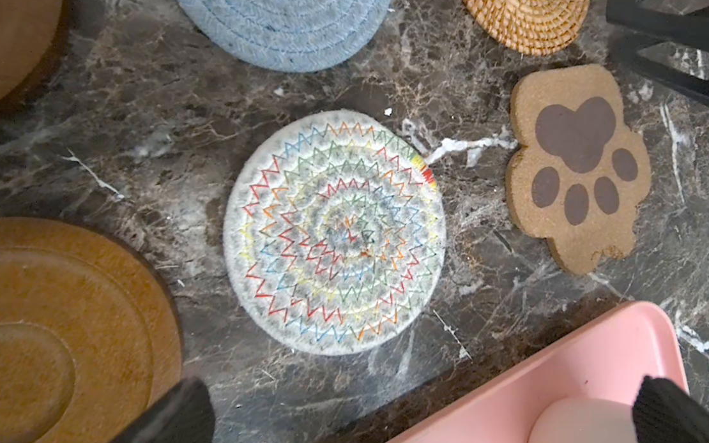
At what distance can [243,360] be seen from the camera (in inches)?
8.17

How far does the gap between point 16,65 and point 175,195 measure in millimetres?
68

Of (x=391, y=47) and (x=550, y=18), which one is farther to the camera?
(x=550, y=18)

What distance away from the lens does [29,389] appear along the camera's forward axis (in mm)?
181

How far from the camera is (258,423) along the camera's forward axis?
210 millimetres

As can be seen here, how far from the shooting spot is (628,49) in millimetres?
253

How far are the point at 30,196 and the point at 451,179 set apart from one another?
0.18m

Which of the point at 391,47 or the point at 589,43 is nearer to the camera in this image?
the point at 391,47

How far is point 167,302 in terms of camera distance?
187 millimetres

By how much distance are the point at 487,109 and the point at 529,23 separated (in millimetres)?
59

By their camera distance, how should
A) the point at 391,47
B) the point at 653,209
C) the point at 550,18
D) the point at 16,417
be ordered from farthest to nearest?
the point at 653,209 > the point at 550,18 > the point at 391,47 > the point at 16,417

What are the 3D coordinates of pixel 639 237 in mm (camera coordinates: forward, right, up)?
(272, 197, -11)

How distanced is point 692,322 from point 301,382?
277 millimetres

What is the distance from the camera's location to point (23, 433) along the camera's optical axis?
181mm

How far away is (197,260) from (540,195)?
182mm

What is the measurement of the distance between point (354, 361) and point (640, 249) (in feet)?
0.68

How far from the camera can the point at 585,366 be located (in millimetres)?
256

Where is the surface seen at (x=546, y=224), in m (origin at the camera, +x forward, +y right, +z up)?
(0.242, 0.114, -0.002)

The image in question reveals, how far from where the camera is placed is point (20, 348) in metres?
0.18

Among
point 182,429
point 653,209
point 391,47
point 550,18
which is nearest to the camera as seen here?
point 182,429

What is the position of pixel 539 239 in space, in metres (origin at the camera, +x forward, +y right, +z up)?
(0.250, 0.113, -0.010)

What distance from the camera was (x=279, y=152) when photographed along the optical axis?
0.655ft

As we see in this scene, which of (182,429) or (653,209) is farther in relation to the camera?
(653,209)
